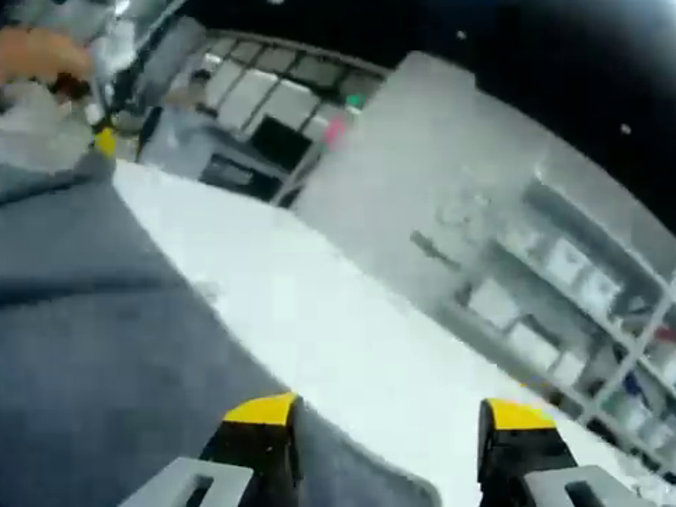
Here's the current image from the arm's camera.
Q: I want to know how far pixel (238, 48) is from the camera. I need it in metres. Number only.
A: 4.23
Q: Compare the depth of pixel (524, 207) and pixel (393, 320). Which is farther?
A: pixel (524, 207)
Q: Estimate depth: pixel (326, 136). I need it in metres. Number only.
A: 2.62
Q: I want to know how far pixel (539, 317) is from the camera. I need it in metres. Number only.
A: 2.08
